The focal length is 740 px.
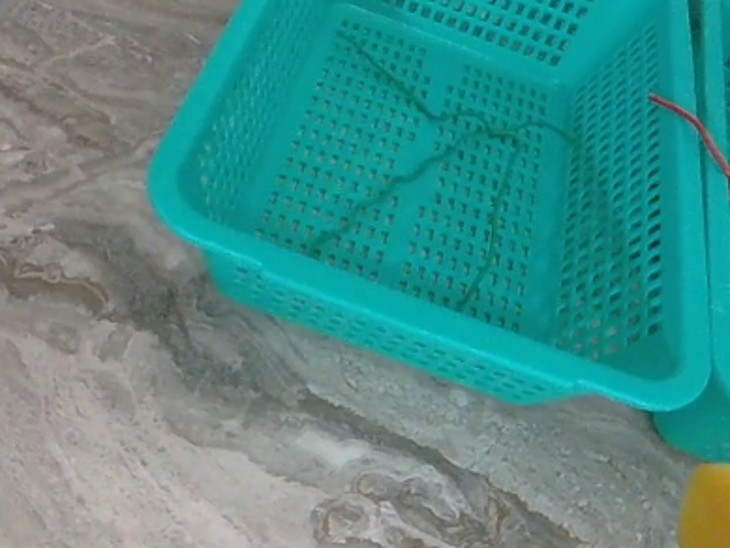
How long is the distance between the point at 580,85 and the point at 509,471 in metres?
0.308

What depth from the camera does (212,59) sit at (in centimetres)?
35.5

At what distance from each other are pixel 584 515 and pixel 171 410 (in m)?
0.222

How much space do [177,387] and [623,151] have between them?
0.304 m

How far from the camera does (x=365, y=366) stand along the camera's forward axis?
0.411 meters

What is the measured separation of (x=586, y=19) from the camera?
54.1 cm

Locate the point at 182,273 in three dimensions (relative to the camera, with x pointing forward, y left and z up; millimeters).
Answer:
(408, 103, 1)

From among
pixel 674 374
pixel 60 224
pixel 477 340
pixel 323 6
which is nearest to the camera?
pixel 477 340

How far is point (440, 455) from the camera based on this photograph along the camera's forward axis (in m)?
0.397

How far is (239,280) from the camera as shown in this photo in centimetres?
37.7

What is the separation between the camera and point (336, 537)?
1.181 feet

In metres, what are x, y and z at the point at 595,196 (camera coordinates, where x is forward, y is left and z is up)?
(0.472, -0.143, 0.049)

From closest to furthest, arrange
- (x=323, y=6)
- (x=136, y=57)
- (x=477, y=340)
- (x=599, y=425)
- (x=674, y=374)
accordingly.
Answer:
(x=477, y=340), (x=674, y=374), (x=599, y=425), (x=136, y=57), (x=323, y=6)

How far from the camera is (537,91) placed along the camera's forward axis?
570 millimetres

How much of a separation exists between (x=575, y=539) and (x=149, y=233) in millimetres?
281

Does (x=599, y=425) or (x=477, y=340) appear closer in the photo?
(x=477, y=340)

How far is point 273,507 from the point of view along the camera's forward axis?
35.8cm

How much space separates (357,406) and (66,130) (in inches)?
9.52

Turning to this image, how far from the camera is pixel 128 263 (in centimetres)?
40.1

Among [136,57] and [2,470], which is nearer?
[2,470]

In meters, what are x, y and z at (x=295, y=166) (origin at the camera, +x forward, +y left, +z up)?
(0.466, 0.045, 0.069)

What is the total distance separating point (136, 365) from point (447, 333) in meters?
0.166

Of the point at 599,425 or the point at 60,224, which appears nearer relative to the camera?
the point at 60,224
